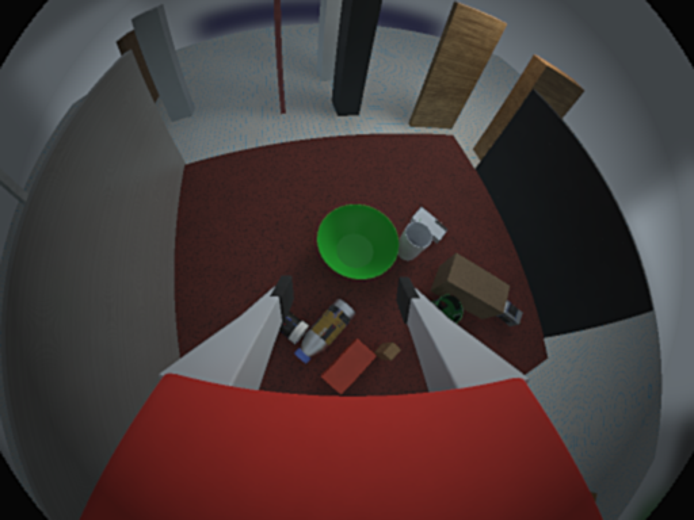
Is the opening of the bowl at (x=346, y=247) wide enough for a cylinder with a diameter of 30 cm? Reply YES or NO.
NO.
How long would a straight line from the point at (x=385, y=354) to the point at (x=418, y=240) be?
28 cm.
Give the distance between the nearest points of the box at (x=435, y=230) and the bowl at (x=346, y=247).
9 cm.
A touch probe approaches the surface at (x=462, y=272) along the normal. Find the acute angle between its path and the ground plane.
90°.
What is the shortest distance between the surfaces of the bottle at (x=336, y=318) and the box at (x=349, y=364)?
3 cm.
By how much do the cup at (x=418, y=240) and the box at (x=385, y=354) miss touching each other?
19 cm.
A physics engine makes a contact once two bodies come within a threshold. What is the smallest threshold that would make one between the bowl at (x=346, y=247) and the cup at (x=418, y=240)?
1 cm.
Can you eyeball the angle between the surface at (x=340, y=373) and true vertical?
90°.
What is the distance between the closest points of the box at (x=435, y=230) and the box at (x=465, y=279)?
6 cm.
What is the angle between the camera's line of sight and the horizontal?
68°.
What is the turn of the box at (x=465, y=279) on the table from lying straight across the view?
28°.
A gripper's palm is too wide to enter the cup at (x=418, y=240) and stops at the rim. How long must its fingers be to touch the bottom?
7 cm.
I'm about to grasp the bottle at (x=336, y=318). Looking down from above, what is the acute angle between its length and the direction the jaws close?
51°.
